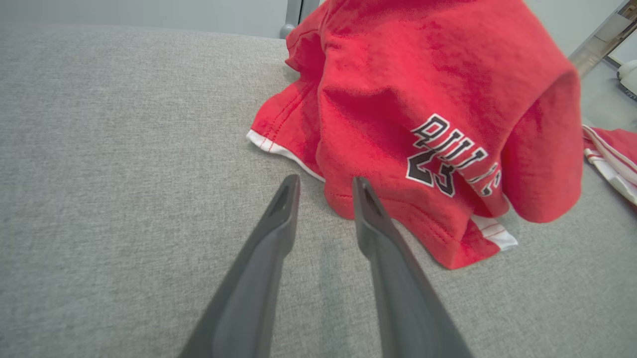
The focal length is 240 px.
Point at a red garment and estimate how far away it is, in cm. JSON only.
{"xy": [430, 105], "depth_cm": 10.7}
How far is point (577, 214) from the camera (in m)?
0.214
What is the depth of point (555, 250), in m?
0.180
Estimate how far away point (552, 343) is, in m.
0.138
